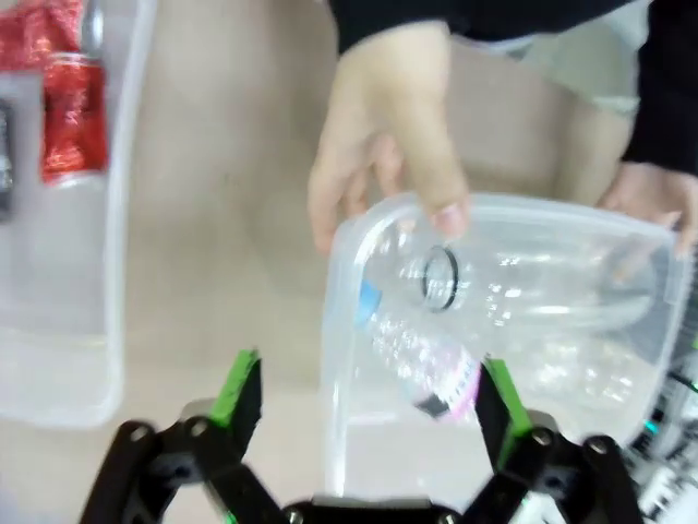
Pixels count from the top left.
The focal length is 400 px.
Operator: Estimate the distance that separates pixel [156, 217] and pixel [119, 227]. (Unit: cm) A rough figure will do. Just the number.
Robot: 4
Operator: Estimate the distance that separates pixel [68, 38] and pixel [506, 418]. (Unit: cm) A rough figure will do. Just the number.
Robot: 39
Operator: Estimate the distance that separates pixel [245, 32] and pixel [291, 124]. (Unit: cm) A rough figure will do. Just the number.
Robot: 9
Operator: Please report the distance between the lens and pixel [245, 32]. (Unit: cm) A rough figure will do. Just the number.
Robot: 29
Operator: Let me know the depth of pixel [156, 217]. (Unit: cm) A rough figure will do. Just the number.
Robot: 31
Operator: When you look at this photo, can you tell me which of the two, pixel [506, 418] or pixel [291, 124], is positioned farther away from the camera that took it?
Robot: pixel [291, 124]
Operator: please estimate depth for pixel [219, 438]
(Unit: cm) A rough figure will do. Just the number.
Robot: 10
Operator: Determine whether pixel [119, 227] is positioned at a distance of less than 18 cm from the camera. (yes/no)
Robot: No
